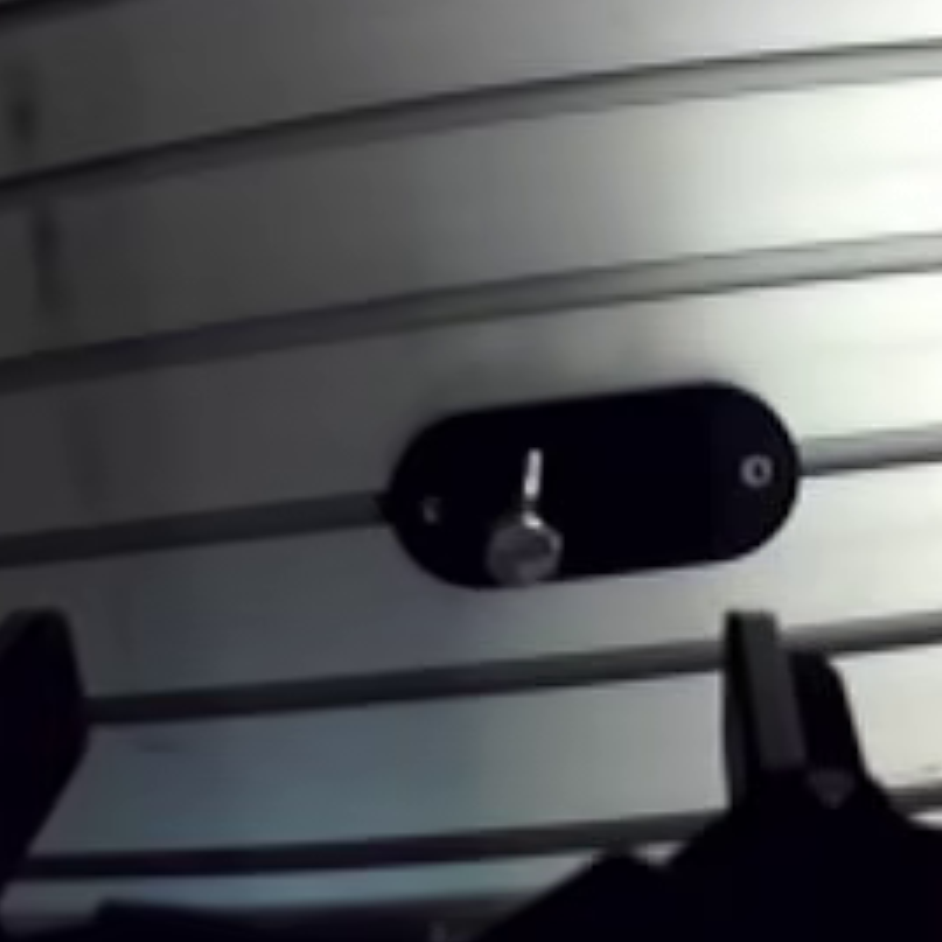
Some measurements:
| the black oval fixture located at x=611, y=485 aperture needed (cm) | 4.4 |
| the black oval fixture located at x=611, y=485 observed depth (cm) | 33.1 |
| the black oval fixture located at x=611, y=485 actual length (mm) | 104 |
